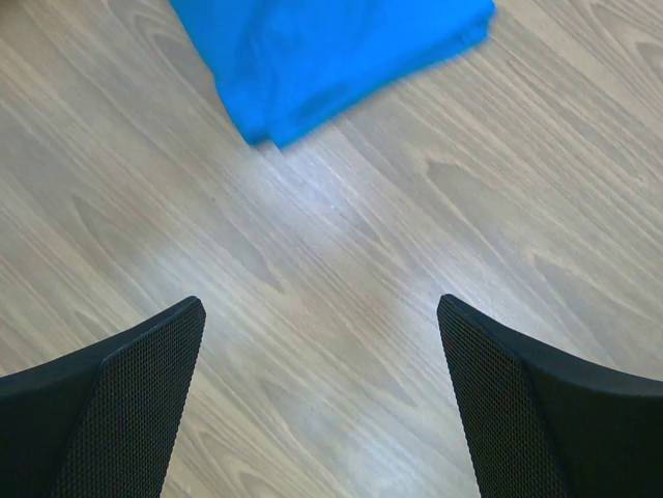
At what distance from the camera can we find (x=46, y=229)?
341mm

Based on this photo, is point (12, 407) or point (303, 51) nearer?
point (12, 407)

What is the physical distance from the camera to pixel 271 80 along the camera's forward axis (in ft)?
1.061

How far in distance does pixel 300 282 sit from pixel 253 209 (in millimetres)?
70

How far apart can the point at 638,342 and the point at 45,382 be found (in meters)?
0.366

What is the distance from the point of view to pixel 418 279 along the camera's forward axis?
31.7cm

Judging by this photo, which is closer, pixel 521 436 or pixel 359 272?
pixel 521 436

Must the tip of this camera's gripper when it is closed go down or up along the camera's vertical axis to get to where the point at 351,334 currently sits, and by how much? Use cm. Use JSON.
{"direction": "down", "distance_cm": 4.5}

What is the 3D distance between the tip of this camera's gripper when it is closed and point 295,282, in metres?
0.177

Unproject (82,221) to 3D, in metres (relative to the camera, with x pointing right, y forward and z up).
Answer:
(-0.210, 0.338, 0.025)

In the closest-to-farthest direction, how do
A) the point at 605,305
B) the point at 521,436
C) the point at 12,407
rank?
the point at 12,407 < the point at 521,436 < the point at 605,305

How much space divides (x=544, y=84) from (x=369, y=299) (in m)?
0.213

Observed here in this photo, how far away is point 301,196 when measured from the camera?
0.324 m

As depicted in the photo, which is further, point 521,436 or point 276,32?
point 276,32

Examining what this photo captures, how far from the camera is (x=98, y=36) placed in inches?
13.35

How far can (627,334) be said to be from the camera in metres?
0.304

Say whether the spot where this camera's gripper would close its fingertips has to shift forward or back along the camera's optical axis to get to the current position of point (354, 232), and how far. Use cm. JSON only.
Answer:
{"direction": "forward", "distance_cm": 17.2}

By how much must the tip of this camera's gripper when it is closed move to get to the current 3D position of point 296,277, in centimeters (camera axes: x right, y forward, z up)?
(-2.4, 17.5, -0.1)

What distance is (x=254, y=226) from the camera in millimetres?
327

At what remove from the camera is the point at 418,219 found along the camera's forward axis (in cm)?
31.7

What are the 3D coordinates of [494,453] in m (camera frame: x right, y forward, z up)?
(0.039, 0.099, -0.049)

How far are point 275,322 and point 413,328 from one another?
109mm

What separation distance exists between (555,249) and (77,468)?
32.1 centimetres

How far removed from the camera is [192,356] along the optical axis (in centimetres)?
13.9

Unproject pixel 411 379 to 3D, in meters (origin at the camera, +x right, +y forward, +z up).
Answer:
(0.060, 0.316, -0.098)

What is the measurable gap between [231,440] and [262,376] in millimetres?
58

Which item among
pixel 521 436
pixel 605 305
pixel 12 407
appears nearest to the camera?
pixel 12 407
